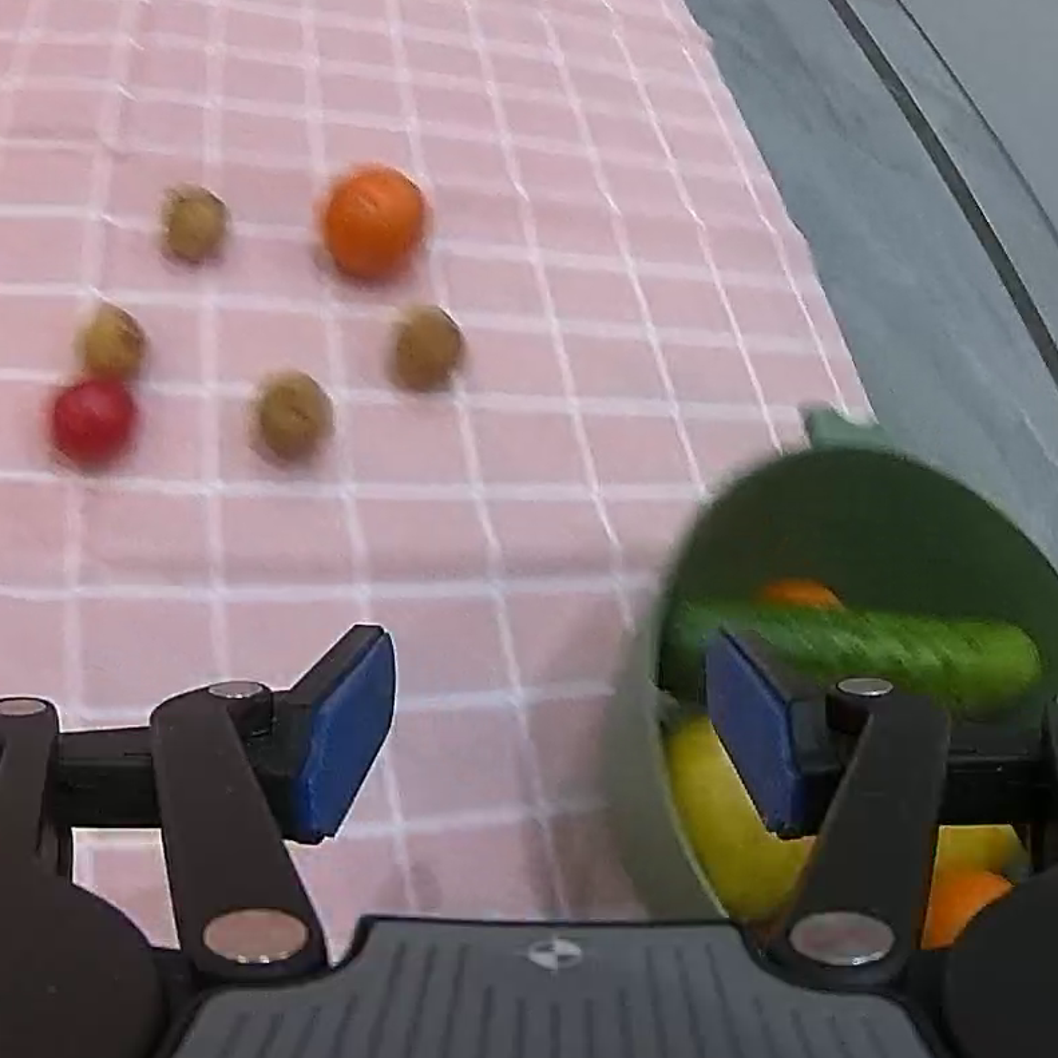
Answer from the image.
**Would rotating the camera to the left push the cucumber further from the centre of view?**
yes

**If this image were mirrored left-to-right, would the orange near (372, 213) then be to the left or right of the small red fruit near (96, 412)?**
left

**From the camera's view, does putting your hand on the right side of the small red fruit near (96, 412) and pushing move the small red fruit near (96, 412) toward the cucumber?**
no

